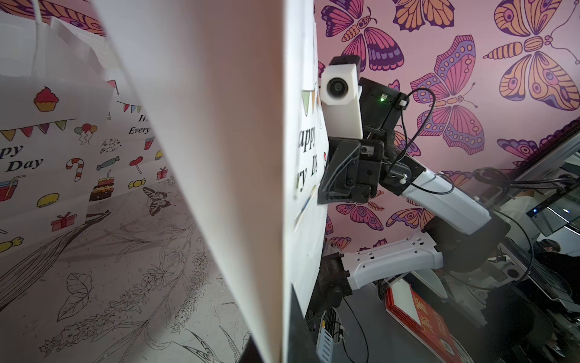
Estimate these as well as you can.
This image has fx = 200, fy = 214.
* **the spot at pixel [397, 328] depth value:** 26 inches
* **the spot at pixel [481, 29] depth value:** 20 inches
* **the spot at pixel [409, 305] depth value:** 29 inches
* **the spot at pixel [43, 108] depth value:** 9 inches
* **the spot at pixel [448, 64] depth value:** 21 inches
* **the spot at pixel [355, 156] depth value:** 8 inches
